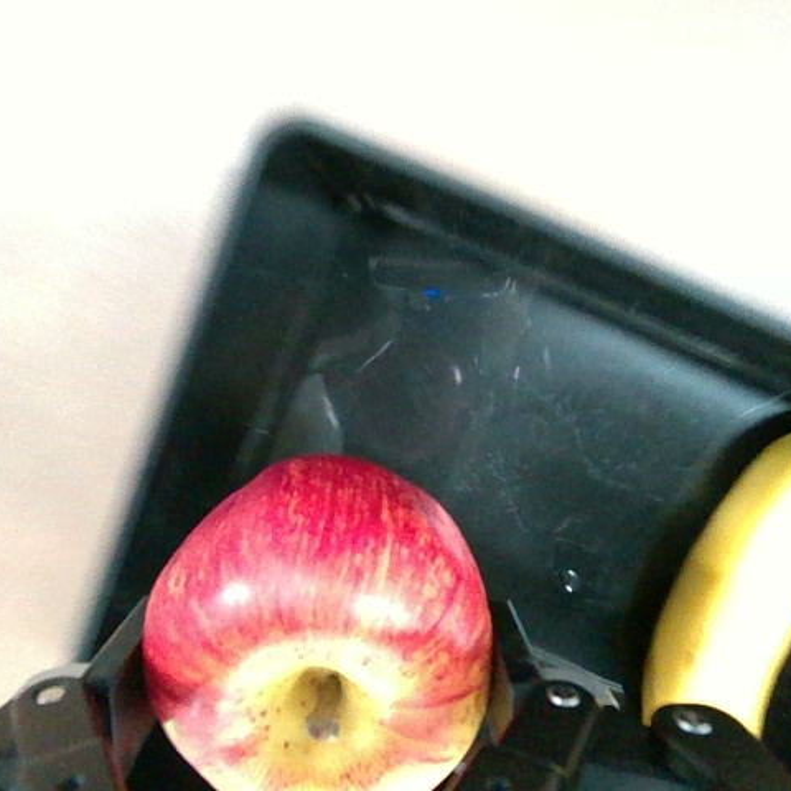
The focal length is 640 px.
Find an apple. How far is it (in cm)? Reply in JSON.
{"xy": [318, 635], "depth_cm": 11.1}
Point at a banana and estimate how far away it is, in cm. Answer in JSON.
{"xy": [773, 547], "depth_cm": 22.0}
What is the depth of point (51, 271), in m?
0.275
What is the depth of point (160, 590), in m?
0.125
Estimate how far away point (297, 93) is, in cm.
24.6
